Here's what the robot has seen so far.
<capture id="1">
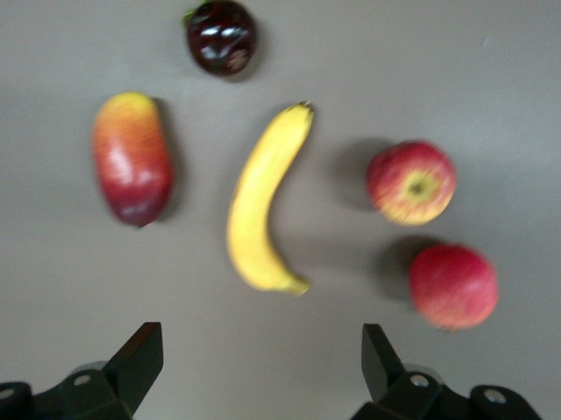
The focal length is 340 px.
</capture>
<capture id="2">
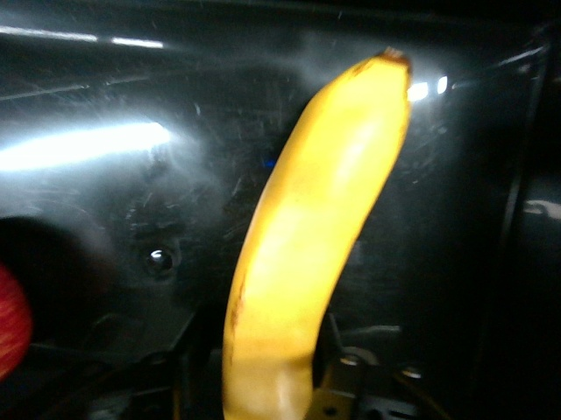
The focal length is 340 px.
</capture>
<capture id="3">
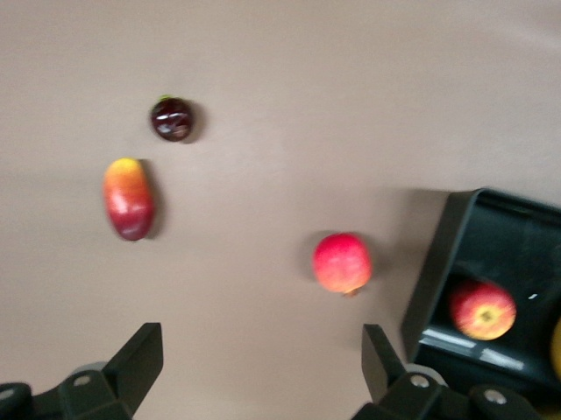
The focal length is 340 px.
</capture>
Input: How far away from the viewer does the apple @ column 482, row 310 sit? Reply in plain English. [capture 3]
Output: Relative to the camera, the apple @ column 482, row 310 sits at a depth of 0.407 m.
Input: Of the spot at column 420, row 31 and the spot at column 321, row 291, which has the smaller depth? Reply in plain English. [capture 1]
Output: Looking at the spot at column 420, row 31 and the spot at column 321, row 291, what sits nearer the lens is the spot at column 420, row 31.
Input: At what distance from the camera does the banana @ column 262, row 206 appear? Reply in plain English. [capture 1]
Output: The camera sees the banana @ column 262, row 206 at a depth of 0.314 m.
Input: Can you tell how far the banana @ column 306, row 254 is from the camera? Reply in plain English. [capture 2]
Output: From the lens, the banana @ column 306, row 254 is about 0.115 m away.
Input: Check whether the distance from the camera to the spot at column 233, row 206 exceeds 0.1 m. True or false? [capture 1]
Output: True.
